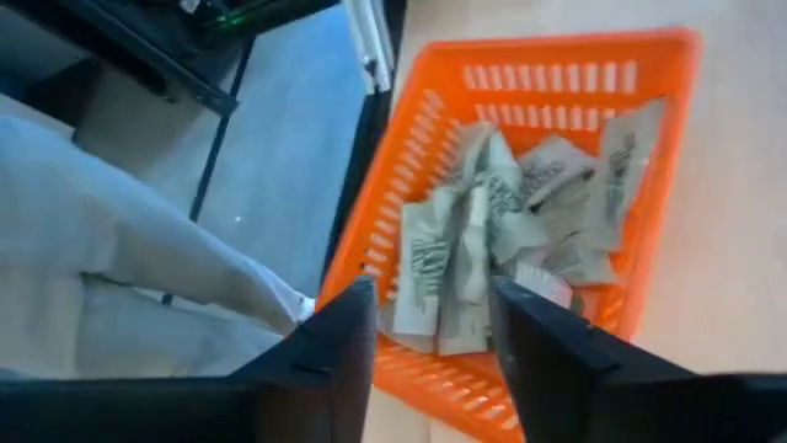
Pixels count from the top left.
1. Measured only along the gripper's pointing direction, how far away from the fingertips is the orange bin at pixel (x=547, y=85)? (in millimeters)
94 mm
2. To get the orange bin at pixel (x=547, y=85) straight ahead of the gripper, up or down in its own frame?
up
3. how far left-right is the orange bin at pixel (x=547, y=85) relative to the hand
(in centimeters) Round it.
right by 6 cm
